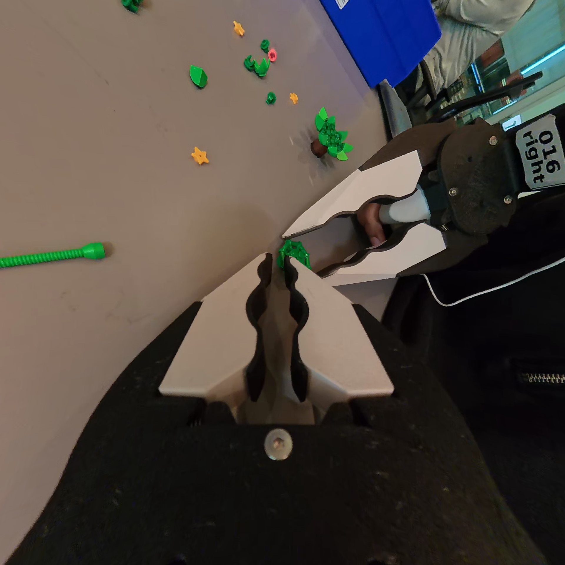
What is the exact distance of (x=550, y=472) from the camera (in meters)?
0.15

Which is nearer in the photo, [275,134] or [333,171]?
[275,134]

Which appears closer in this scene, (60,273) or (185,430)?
(185,430)

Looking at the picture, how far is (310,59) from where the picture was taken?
0.893 ft

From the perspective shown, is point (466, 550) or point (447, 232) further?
point (447, 232)

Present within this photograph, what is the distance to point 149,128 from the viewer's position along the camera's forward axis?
126 mm

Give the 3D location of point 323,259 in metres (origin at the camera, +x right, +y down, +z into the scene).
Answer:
(0.036, -0.020, 0.206)

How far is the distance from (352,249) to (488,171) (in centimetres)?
11.4

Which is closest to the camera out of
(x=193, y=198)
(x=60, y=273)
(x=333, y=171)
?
(x=60, y=273)

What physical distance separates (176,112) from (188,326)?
131 mm

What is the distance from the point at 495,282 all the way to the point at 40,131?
1.143 feet

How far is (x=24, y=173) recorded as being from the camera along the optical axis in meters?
0.09

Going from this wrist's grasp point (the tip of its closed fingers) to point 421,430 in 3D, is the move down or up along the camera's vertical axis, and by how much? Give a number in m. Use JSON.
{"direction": "down", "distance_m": 0.050}

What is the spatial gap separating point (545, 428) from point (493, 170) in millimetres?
177

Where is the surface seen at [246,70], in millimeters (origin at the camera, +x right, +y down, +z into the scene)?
(-29, -171, 191)

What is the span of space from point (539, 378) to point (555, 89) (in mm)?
4175

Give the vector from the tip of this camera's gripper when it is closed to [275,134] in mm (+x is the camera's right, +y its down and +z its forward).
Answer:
(-6, -110, 46)

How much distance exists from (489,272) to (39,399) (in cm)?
35.4

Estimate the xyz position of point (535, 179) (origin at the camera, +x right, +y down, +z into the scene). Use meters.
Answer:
(0.160, -0.065, 0.150)

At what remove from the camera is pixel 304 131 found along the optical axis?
23.1 centimetres

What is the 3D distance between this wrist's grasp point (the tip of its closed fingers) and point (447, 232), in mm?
118

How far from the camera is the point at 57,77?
103mm

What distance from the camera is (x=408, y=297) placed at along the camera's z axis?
27.1 cm

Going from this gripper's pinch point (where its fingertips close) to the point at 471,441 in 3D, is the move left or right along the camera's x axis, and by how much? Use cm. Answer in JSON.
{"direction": "right", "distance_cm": 4.3}

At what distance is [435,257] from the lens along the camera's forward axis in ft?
0.55

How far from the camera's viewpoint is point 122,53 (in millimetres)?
125

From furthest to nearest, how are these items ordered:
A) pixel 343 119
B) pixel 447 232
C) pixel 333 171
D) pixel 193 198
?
pixel 343 119 → pixel 333 171 → pixel 447 232 → pixel 193 198
